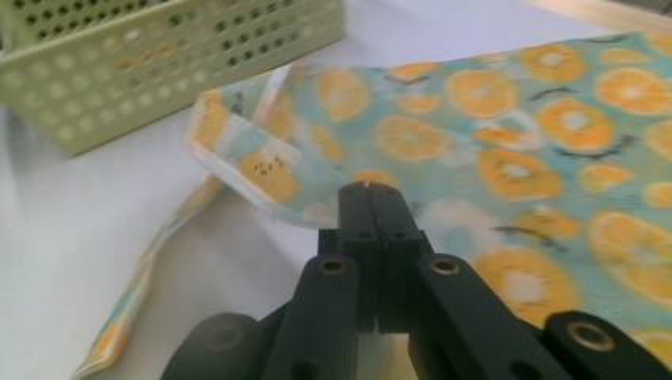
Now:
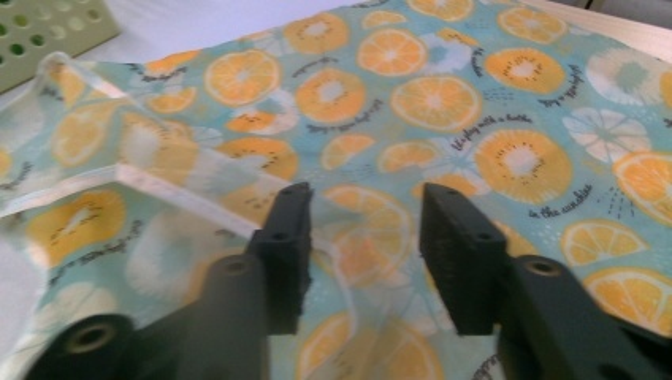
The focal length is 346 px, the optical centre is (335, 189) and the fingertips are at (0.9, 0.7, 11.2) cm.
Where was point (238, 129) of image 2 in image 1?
[485, 140]
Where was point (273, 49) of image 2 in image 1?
[508, 72]
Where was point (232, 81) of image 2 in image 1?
[470, 95]
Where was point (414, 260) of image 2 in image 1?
out of view
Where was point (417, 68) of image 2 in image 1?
[666, 111]
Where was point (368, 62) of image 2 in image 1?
[609, 97]
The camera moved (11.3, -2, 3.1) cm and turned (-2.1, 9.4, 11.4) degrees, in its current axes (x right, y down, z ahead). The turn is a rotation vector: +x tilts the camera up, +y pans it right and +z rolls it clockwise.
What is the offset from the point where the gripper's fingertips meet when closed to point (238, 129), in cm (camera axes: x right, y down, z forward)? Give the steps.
Same point in image 1: (485, 140)
Lens distortion: small
Without the rotation = (485, 140) rotated by (2.1, -9.4, -11.4) degrees = (410, 108)
Parallax in x = 410 - 238 = 172 px
Pixels from centre = 410 - 335 = 75 px
Depth = (focal length · move right - pixels from centre · move ahead) / parallax = (346 · 11.3 - 75 · 3.1) / 172 = (3909.8 - 232.5) / 172 = 3677.3 / 172 = 21.4 cm
Right of the camera = (x - centre x) · depth / focal length = (238 - 335) · 21.4 / 346 = -6.0 cm
Down from the camera = (y - centre y) · depth / focal length = (129 - 189) · 21.4 / 346 = -3.7 cm
From the fingertips = (right, down, depth) - fingertips = (-6.0, -3.7, 21.4) - (0.9, 0.7, 11.2) = (-6.9, -4.4, 10.2) cm
Is that point where the fingertips would close? no
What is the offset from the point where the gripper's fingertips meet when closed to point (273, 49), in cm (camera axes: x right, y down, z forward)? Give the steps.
Same point in image 1: (508, 72)
Lens distortion: small
Without the rotation = (508, 72) rotated by (2.1, -9.4, -11.4) degrees = (418, 40)
Parallax in x = 418 - 273 = 145 px
Pixels from centre = 418 - 335 = 83 px
Depth = (focal length · move right - pixels from centre · move ahead) / parallax = (346 · 11.3 - 83 · 3.1) / 145 = (3909.8 - 257.3) / 145 = 3652.5 / 145 = 25.2 cm
Right of the camera = (x - centre x) · depth / focal length = (273 - 335) · 25.2 / 346 = -4.5 cm
Down from the camera = (y - centre y) · depth / focal length = (49 - 189) · 25.2 / 346 = -10.2 cm
From the fingertips = (right, down, depth) - fingertips = (-4.5, -10.2, 25.2) - (0.9, 0.7, 11.2) = (-5.4, -10.9, 14.0) cm
Is that point where the fingertips would close? no
